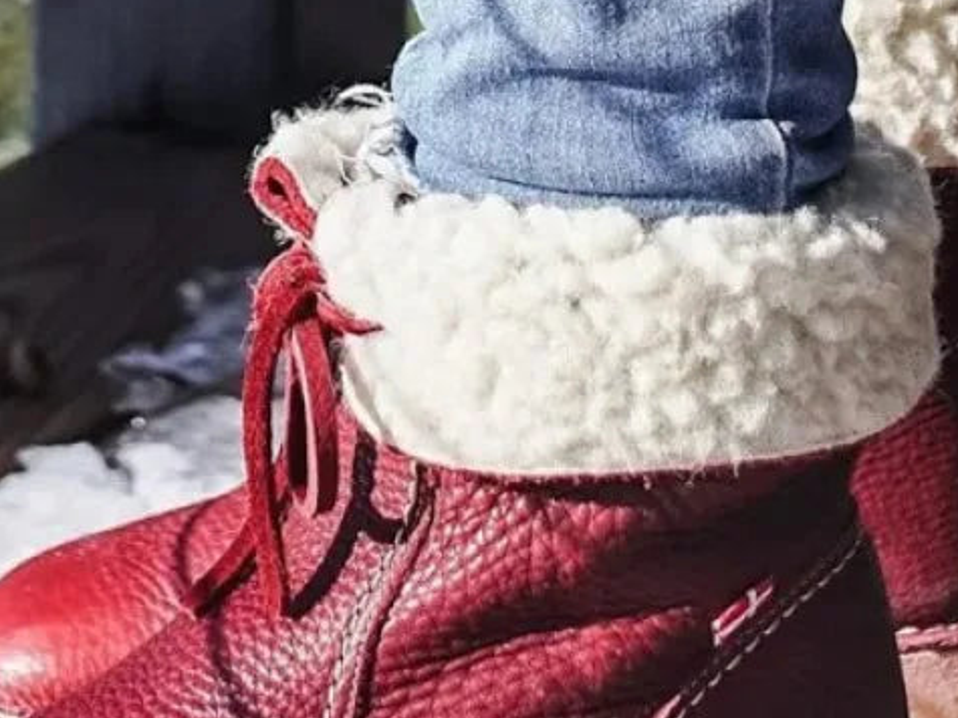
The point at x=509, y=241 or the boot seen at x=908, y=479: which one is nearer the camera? The point at x=509, y=241
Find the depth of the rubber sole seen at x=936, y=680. 105.6 cm
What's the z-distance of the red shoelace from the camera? 93.5 cm
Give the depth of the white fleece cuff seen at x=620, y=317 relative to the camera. 88.7 cm
